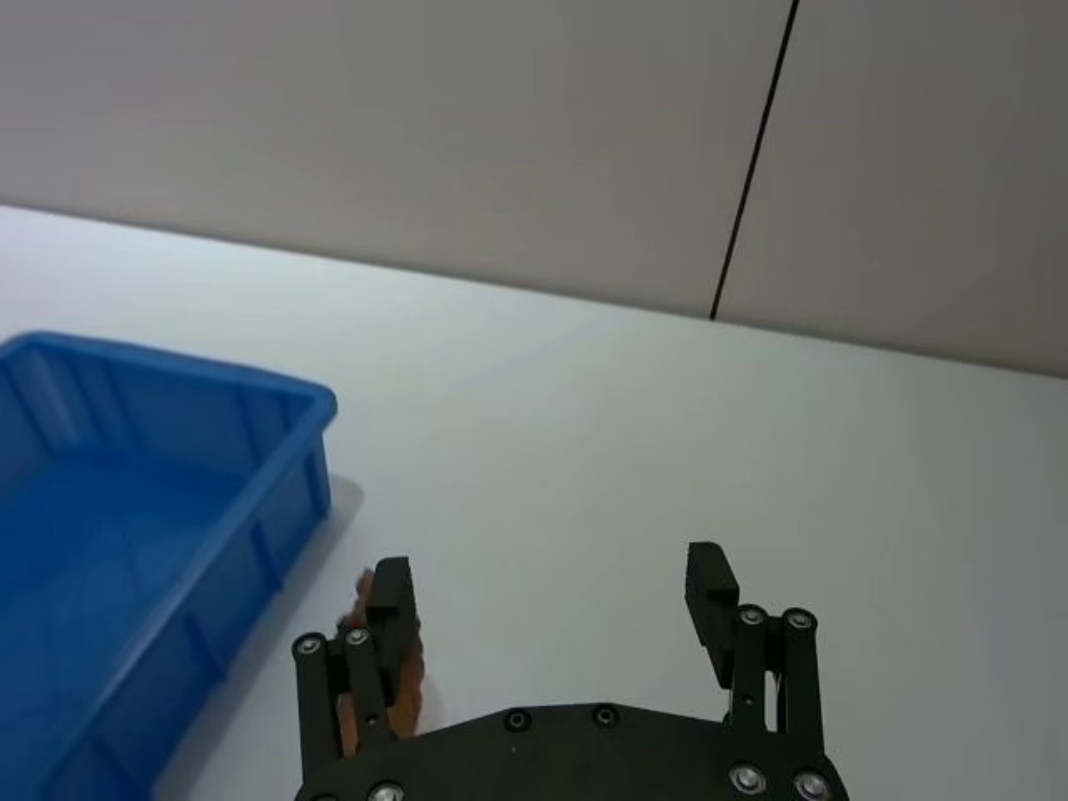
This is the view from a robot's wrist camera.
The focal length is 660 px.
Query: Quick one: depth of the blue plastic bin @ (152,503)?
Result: 34 cm
